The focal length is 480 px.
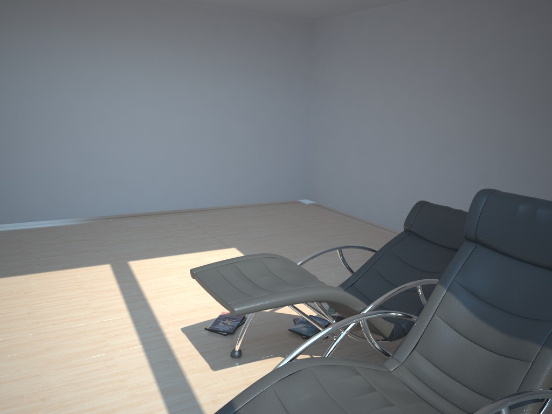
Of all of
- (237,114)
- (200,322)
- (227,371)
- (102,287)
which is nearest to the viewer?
(227,371)

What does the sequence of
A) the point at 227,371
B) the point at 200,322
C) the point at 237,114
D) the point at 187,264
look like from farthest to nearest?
the point at 237,114 → the point at 187,264 → the point at 200,322 → the point at 227,371

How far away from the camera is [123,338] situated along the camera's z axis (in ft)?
11.0

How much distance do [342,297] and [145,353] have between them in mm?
1451

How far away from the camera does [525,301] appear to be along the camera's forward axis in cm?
215

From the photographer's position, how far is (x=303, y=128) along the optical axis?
7.90 metres

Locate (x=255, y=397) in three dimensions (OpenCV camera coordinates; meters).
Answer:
(-0.08, 0.77, 1.94)

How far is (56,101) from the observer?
19.7ft

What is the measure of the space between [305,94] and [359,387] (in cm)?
633

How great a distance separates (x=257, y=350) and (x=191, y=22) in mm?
5007

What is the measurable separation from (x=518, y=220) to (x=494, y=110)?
10.3ft

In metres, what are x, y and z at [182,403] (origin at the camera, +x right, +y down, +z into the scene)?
(-0.52, 1.10, 2.66)

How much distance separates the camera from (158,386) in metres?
2.82

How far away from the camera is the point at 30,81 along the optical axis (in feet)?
19.1

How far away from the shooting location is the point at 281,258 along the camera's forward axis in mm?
3044

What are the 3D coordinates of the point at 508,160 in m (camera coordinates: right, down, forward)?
(2.38, -0.47, 4.91)

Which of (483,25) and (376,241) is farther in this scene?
(376,241)

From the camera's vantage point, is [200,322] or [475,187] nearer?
[200,322]

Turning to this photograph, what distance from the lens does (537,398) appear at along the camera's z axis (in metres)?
1.77

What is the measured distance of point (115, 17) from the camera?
20.1ft

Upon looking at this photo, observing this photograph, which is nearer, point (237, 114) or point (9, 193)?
point (9, 193)

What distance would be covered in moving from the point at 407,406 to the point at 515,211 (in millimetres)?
1061

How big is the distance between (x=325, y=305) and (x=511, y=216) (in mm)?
2007
